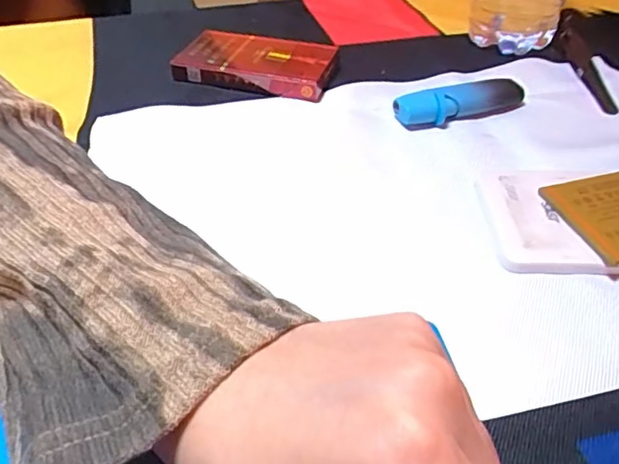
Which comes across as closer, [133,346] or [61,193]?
[133,346]

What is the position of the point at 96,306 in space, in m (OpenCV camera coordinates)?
(-0.067, 0.024, 0.182)

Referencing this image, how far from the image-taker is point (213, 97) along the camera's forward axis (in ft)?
1.208

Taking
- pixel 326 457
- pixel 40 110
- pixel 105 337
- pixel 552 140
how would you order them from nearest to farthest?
1. pixel 326 457
2. pixel 105 337
3. pixel 40 110
4. pixel 552 140

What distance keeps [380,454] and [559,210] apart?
19.3 centimetres

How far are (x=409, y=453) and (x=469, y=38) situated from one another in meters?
0.395

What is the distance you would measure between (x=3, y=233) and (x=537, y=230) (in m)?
0.223

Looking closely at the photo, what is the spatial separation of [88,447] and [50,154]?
0.129 metres

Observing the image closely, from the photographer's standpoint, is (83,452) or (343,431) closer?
(343,431)

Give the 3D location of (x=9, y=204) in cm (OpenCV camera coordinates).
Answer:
(-11.0, -1.0, 21.2)

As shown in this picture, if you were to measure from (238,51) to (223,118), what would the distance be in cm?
5.3

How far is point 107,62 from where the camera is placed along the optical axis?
40.5 cm

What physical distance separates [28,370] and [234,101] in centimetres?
22.3

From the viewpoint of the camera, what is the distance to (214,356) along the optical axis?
0.164m

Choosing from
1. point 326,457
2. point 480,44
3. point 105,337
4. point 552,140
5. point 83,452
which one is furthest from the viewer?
point 480,44

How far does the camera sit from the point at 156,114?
0.360m

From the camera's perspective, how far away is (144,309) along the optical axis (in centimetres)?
17.9

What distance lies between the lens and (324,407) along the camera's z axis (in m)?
0.137

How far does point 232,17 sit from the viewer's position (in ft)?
1.583

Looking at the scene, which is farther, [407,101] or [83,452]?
[407,101]

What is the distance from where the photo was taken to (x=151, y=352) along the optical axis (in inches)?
6.72

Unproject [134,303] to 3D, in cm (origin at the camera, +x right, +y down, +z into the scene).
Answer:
(-5.5, 2.2, 18.0)

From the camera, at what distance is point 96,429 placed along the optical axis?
0.163 m
